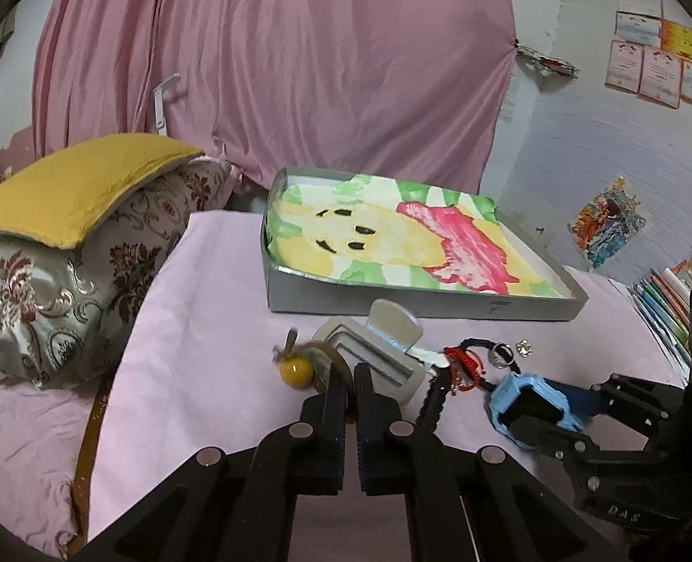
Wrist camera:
I'd like the distance from the camera to pixel x=189, y=273.
Answer: Approximately 21 centimetres
I'd like the distance from the camera to pixel x=218, y=103.
Answer: Approximately 103 centimetres
I'd like the distance from the camera to pixel x=212, y=189.
Answer: Approximately 82 centimetres
I'd like the distance from the camera to pixel x=354, y=236.
Answer: Approximately 30 centimetres
I'd like the distance from the camera to pixel x=449, y=404.
Answer: Approximately 17 centimetres
